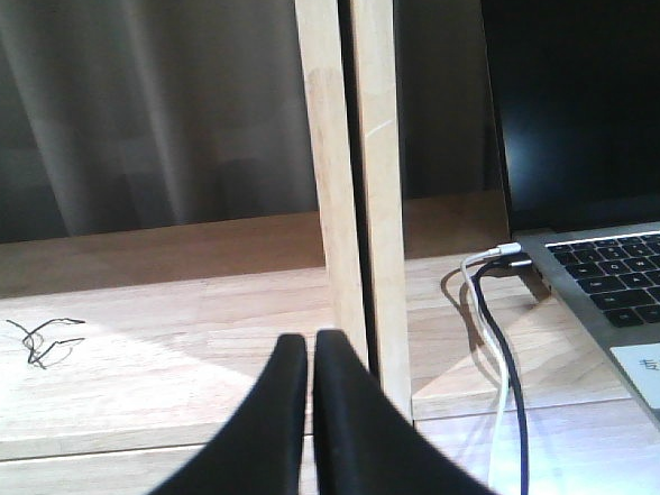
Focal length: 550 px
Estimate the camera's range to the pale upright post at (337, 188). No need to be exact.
11 inches.

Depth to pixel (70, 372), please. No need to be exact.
16 inches.

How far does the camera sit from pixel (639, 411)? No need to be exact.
14 inches.

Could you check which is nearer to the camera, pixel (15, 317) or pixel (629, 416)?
Pixel (629, 416).

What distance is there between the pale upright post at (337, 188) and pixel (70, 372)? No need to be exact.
10 inches.

